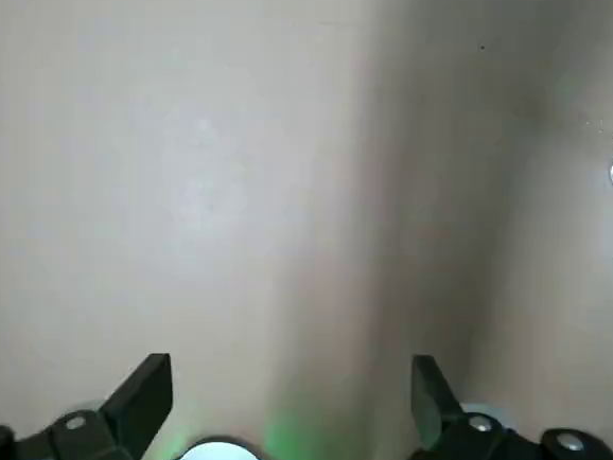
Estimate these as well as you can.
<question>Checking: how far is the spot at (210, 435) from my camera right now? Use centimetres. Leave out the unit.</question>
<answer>68.7</answer>
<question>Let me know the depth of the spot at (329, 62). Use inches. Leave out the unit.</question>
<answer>19.1</answer>
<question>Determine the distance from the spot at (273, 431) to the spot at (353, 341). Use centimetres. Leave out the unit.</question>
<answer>21.8</answer>
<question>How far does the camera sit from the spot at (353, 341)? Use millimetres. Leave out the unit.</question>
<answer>622</answer>
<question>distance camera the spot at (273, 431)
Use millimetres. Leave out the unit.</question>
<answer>683</answer>
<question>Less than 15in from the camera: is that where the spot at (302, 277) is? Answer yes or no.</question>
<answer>no</answer>
